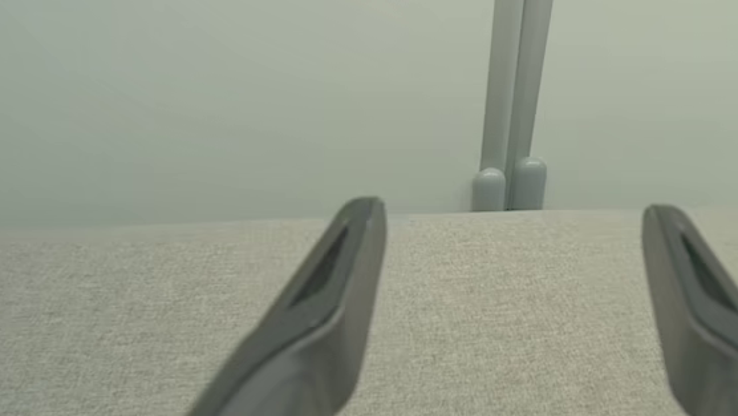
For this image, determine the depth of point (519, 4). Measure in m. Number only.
0.634
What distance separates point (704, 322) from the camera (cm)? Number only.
7.3
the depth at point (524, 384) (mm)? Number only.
275
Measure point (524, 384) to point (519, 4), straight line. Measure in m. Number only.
0.464
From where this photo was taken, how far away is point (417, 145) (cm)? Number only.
70.3
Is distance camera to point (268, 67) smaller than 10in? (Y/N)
N
